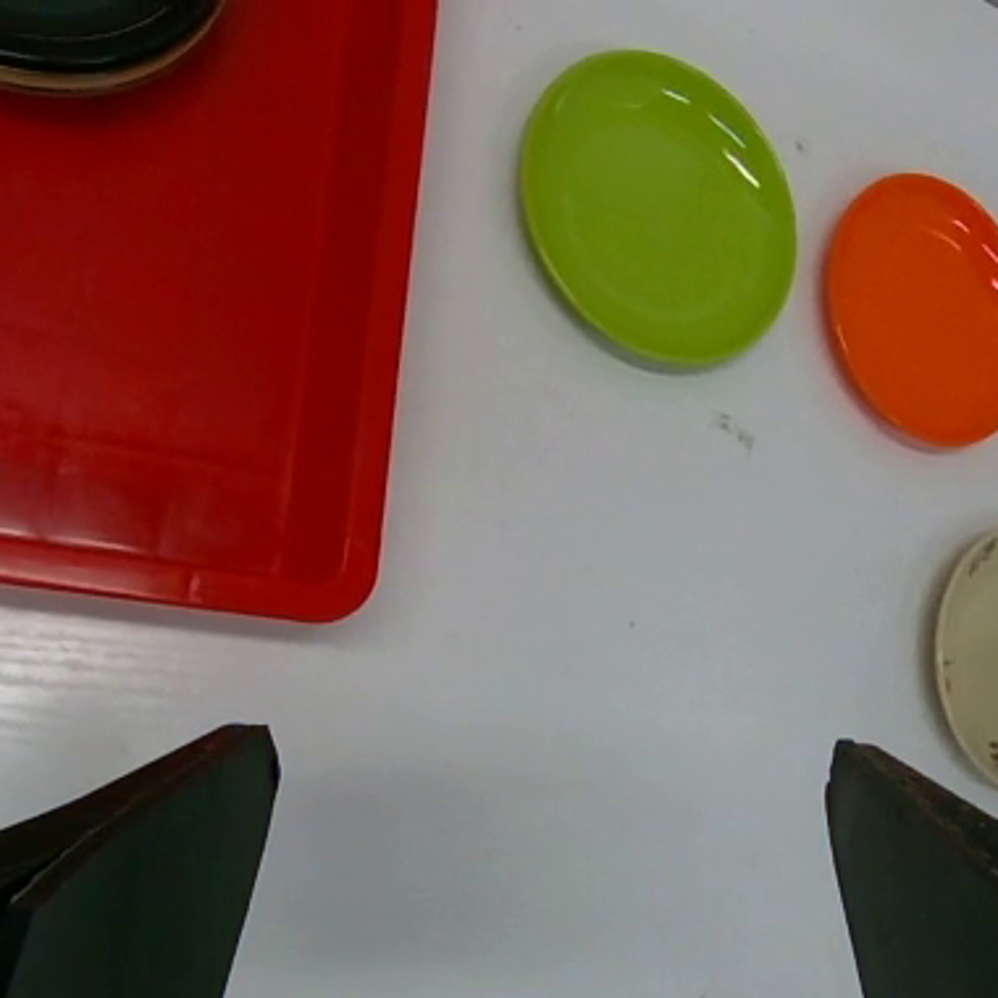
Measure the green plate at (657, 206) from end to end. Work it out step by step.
Physical size ~ 15.0 cm
Edge pixels: (567, 68), (745, 347)
Apparent size = sqrt((745 - 567)**2 + (347 - 68)**2) = 331 px
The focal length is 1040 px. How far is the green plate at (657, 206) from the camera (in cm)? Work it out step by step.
Depth = focal length * physical size / apparent size = 1040 * 15.0 / 331 = 47.1 cm
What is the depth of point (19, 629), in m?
0.366
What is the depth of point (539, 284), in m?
0.470
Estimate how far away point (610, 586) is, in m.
0.476
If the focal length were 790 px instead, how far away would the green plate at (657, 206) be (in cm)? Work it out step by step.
Depth = focal length * physical size / apparent size = 790 * 15.0 / 331 = 35.8 cm
